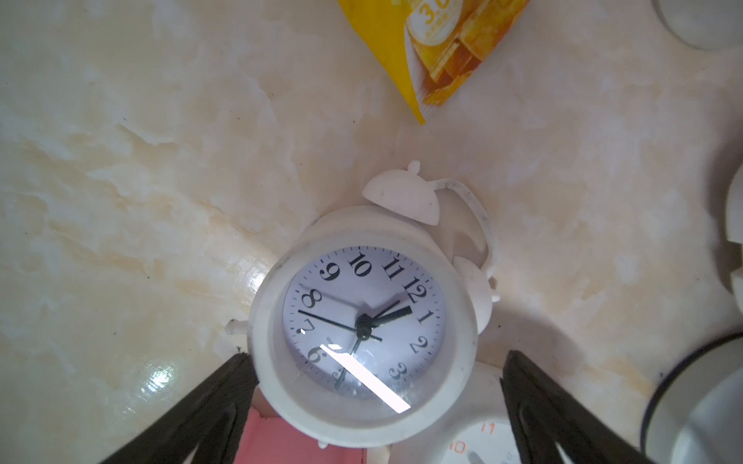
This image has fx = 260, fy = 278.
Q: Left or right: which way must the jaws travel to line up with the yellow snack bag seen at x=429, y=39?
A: right
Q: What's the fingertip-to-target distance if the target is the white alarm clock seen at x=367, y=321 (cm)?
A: 1.6 cm
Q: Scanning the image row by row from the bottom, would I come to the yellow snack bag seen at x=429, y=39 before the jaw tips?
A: no
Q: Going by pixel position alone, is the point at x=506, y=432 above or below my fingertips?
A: below
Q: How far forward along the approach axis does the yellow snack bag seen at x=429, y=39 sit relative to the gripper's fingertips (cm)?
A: 4.7 cm
